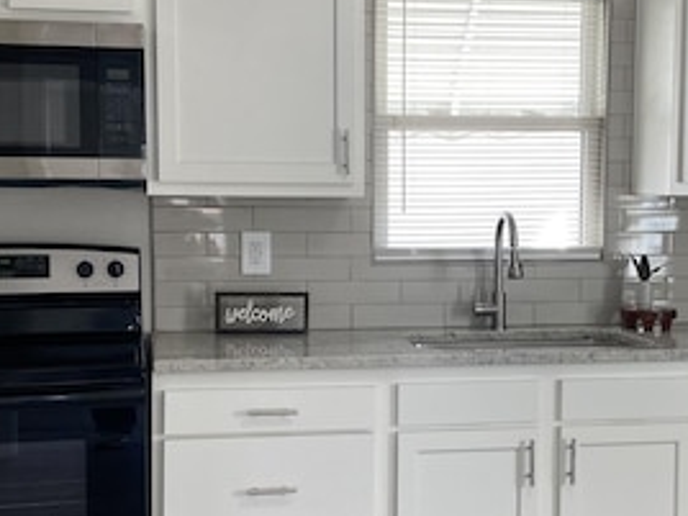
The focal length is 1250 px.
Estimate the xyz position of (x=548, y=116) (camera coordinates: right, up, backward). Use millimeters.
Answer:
(643, 443, -3895)

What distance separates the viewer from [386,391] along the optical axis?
3245mm

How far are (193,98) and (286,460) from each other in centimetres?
99

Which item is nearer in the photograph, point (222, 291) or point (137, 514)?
point (137, 514)

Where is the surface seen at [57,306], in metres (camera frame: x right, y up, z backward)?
(-0.80, -0.14, -3.54)

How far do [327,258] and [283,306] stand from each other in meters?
0.22

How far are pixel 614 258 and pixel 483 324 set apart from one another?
1.60 feet

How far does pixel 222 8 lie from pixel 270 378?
100 centimetres

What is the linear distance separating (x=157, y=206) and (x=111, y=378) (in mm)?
751

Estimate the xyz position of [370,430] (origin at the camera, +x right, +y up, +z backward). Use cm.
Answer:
(7, -45, -323)

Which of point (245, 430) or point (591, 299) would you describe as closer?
point (245, 430)

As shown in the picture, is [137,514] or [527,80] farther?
[527,80]

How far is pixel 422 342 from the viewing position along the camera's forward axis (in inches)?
139

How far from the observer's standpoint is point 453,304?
385 cm

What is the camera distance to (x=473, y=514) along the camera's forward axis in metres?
3.28

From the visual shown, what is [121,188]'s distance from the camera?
3497 millimetres

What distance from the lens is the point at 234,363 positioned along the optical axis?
3.15 metres

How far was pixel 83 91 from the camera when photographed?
3241 millimetres

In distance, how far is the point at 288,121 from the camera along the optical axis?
3411mm

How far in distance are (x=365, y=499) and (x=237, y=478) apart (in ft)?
1.11

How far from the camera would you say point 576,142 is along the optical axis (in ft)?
12.9
